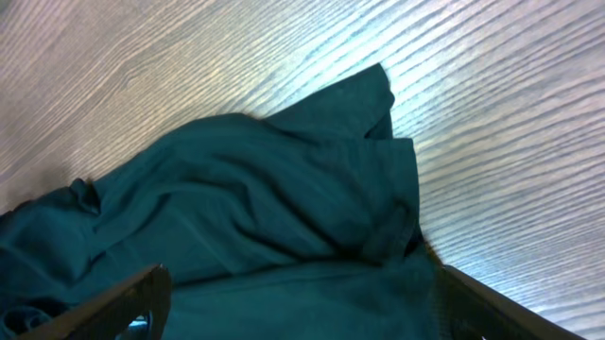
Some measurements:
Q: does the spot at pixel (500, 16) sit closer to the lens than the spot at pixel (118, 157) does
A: yes
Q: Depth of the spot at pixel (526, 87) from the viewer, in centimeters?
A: 23.3
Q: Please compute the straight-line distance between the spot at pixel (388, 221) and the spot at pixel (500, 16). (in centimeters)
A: 18.3
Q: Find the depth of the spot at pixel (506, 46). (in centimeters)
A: 23.3
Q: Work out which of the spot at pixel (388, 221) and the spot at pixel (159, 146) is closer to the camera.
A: spot at pixel (388, 221)
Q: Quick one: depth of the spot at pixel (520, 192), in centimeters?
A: 24.3
